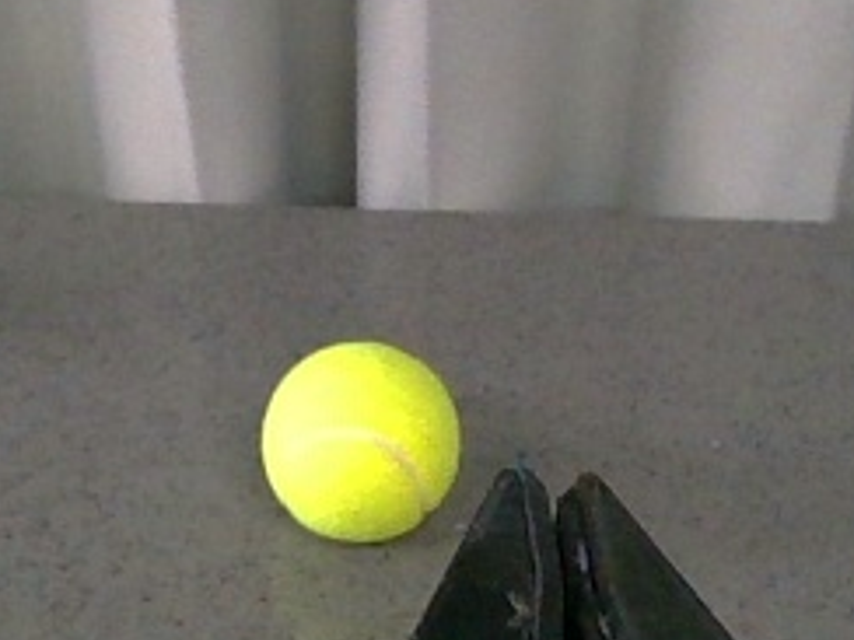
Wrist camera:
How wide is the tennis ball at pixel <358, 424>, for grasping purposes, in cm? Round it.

I'd put it at 7 cm.

